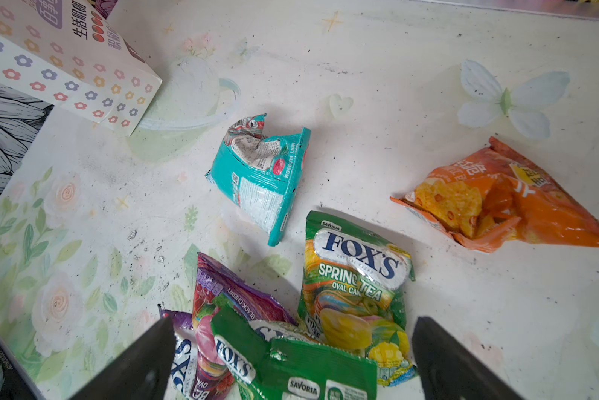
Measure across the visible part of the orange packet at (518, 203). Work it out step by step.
Actual size ≈ 8.6 cm
Edges: (488, 252), (541, 168)
Size in the image = √((541 - 488)² + (252 - 168)²) = 99 px
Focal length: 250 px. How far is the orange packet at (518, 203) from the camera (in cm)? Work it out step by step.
Distance = focal length · actual size / size in the image = 250 · 8.6 / 99 = 21.7 cm
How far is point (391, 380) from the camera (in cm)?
23.2
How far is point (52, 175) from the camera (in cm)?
48.5
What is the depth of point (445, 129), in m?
0.30
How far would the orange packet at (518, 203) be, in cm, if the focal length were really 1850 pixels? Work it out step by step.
Distance = focal length · actual size / size in the image = 1850 · 8.6 / 99 = 160.7 cm
